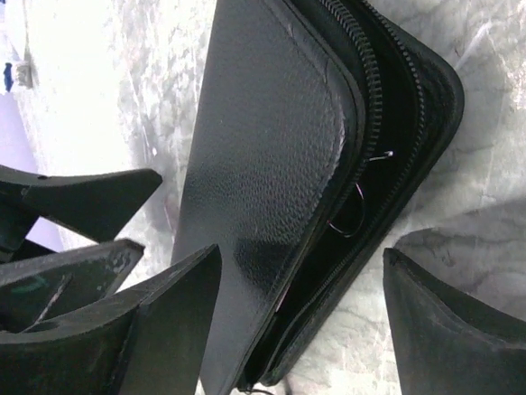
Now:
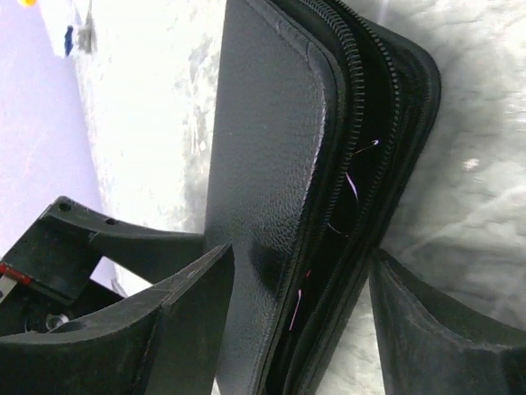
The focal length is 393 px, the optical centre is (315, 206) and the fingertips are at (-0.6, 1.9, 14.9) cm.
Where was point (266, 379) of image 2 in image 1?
[249, 357]
